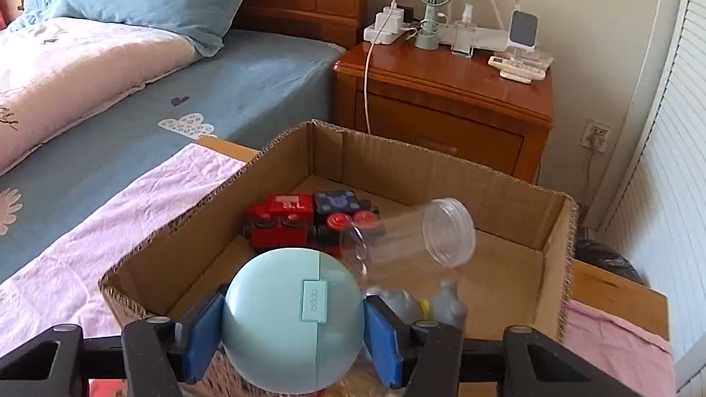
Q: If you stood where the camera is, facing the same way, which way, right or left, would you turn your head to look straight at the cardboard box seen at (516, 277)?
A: right
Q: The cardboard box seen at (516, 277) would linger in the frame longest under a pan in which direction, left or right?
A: right
